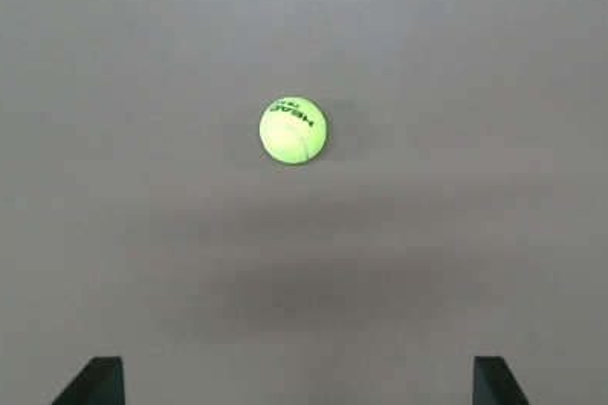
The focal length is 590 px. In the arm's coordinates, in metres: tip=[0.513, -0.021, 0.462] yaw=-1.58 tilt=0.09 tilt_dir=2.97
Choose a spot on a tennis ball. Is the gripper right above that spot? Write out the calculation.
Tennis ball: pixel (294, 124)
Spot straight below the gripper: (334, 123)
Gap right in the picture ≈ -0.037 m
Gap up in the picture ≈ 0.008 m
Picture right, in the arm's axes = (cos(yaw), sin(yaw)) = (cos(-1.58), sin(-1.58)) = (-0.009, -1.000)
Picture up, in the arm's axes = (-sin(yaw), cos(yaw)) = (1.000, -0.009)
Move = gap right × picture right + gap up × picture up = -0.037 × (-0.009, -1.000) + 0.008 × (1.000, -0.009) = (0.008, 0.037) m
Goal = tip + move = (0.513, -0.021) + (0.008, 0.037) = (0.521, 0.016) m
Distance to move = √(0.008² + 0.037²) = 0.038 m
Lined up (within 0.02 m)? 0.038 ≥ 0.02, so no
